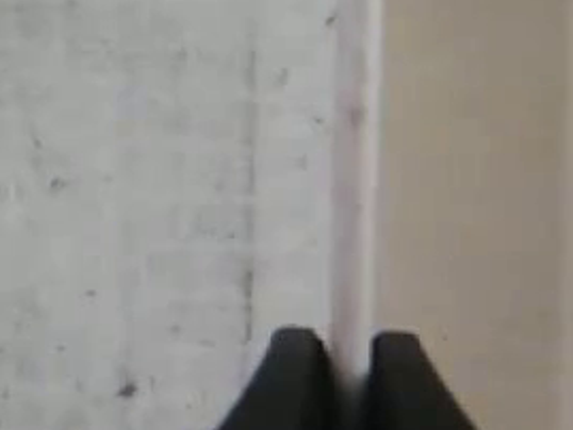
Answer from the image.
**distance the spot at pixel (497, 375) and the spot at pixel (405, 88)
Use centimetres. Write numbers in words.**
Five centimetres

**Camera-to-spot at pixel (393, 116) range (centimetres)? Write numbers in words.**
Eighteen centimetres

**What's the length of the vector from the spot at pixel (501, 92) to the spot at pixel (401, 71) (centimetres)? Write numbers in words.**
Two centimetres

